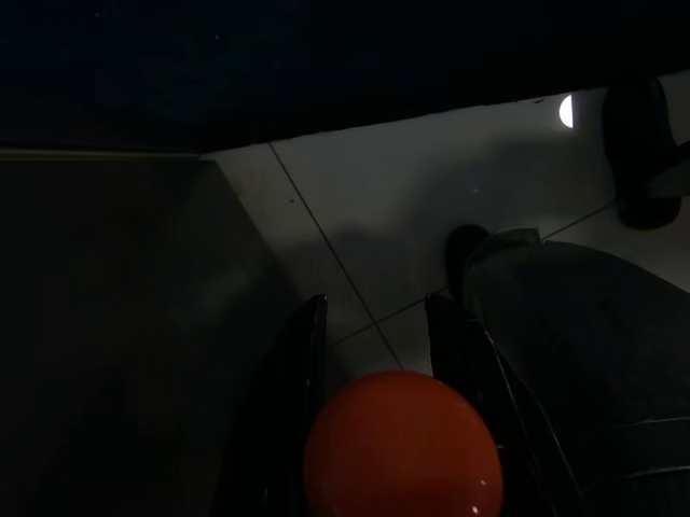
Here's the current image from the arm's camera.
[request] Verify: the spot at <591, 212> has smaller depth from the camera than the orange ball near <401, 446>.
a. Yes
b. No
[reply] b.
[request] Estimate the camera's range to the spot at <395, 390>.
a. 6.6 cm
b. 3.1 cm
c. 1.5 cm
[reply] a.
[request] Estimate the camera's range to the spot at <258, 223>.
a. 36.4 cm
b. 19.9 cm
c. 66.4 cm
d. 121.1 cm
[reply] c.
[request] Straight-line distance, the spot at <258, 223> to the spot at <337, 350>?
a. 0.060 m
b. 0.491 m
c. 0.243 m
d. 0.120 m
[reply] c.
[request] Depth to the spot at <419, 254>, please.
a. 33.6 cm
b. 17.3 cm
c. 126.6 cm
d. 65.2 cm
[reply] d.
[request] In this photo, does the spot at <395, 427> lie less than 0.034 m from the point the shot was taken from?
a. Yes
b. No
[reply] b.
